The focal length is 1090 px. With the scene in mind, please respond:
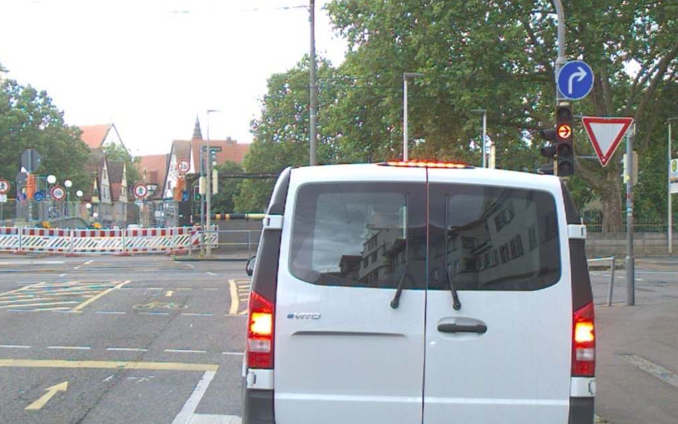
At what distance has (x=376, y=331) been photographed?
542cm

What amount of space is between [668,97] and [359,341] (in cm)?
4664

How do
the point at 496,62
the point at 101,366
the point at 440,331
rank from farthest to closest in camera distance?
1. the point at 496,62
2. the point at 101,366
3. the point at 440,331

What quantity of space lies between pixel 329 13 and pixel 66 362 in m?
35.1

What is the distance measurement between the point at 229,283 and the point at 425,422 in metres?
20.5

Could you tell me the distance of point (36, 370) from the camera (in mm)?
11385

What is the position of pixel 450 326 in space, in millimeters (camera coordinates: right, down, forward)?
(546, 537, 5363)

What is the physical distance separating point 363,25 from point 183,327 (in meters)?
33.0

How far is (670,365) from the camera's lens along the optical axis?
1211 cm

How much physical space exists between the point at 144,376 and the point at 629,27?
3603cm

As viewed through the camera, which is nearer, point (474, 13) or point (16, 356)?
point (16, 356)

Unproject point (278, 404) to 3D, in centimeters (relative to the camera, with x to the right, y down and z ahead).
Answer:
(-30, 90, 539)

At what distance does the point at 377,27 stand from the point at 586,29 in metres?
8.38

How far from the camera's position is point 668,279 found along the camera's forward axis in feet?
90.8

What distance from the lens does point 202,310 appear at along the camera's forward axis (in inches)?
740

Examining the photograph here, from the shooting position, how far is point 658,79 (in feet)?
152

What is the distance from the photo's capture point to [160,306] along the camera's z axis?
19.4 meters

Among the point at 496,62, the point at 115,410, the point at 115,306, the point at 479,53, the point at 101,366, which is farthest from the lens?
the point at 479,53

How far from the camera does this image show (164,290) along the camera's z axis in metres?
23.4

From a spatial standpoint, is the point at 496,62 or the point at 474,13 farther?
the point at 474,13

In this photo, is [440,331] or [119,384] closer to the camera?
[440,331]

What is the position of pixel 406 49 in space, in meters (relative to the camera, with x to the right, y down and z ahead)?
(2.69, -6.22, 44.18)

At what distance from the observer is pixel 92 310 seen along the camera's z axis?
1851 centimetres
